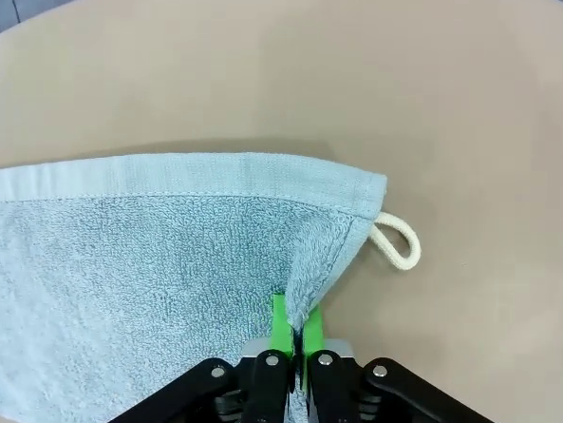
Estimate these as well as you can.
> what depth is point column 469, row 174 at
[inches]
5.6
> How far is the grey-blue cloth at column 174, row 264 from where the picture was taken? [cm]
14.2
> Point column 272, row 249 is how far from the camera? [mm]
137
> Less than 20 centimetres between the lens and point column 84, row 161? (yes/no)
yes
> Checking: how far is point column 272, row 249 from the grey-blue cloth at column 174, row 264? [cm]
4.3
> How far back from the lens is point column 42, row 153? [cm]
14.6
